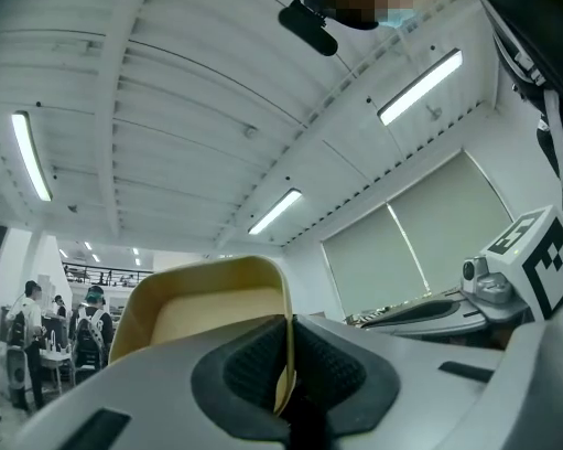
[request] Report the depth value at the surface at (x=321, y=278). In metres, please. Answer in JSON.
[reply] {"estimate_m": 4.39}
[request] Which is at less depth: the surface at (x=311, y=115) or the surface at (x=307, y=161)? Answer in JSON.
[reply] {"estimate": "surface at (x=311, y=115)"}
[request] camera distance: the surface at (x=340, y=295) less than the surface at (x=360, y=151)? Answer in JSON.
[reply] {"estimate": false}
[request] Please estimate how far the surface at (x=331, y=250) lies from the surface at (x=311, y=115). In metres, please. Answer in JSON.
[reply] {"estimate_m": 3.39}
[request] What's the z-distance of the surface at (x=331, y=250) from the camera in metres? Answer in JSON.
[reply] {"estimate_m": 4.31}
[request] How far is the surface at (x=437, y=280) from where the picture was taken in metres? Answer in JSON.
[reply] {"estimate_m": 2.43}
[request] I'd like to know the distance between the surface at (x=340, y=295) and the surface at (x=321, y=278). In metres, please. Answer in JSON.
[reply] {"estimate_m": 0.72}
